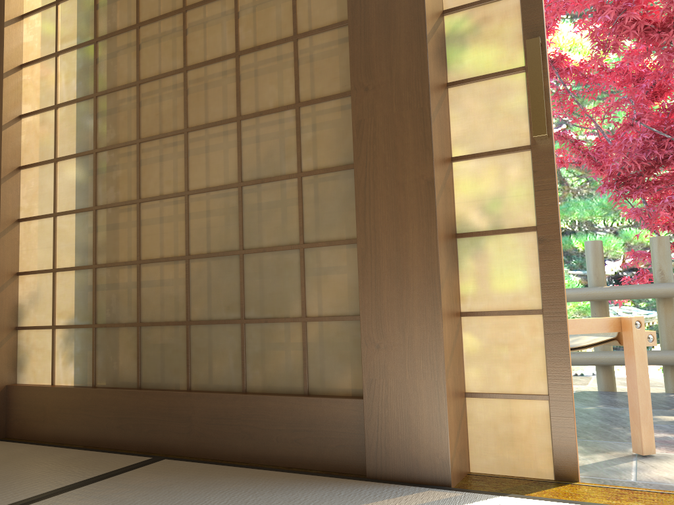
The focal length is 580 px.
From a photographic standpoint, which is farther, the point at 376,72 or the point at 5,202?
the point at 5,202

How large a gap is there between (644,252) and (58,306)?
14.8ft

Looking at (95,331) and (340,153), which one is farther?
(95,331)

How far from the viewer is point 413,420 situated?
168 cm

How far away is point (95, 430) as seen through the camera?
2331mm

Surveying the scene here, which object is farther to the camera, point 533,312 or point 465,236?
point 465,236

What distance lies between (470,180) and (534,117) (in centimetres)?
27

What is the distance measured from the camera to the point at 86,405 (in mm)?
2364

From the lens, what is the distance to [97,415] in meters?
2.33

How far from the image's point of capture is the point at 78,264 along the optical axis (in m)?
2.52

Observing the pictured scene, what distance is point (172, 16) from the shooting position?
2368 mm

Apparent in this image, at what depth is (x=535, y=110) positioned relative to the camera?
1729 mm

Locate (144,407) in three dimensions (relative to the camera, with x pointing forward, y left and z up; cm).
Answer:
(222, 73, -59)

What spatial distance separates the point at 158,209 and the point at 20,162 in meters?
0.93

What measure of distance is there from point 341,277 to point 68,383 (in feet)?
4.52

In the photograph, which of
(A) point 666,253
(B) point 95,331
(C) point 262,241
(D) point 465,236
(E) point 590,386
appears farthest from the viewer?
(E) point 590,386

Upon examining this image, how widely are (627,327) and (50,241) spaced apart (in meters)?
2.48

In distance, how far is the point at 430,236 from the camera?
1.70 meters

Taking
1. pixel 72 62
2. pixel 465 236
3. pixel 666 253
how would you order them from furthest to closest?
pixel 666 253 > pixel 72 62 > pixel 465 236

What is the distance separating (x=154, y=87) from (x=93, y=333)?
1047 millimetres

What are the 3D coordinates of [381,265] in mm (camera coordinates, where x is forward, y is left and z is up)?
(1763, -134, -39)

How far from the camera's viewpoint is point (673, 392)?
148 inches

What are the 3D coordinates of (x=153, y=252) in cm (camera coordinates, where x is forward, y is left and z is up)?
(232, 73, 0)
